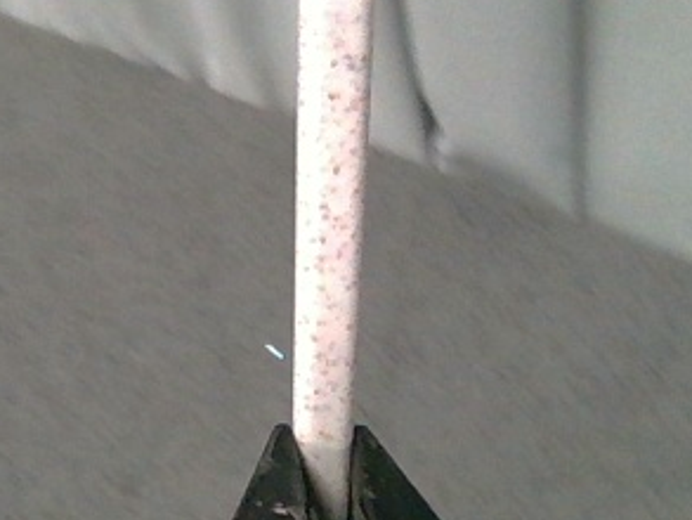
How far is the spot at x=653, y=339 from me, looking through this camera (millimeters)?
Estimated at 451 mm.
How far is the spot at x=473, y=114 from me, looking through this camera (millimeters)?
Estimated at 483 mm.
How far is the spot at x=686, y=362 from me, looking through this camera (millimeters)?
Estimated at 441 mm.
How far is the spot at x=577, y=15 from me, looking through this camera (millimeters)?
Estimated at 436 mm.
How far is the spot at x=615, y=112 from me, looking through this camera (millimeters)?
Estimated at 473 mm.
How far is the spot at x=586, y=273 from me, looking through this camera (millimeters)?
Estimated at 482 mm.
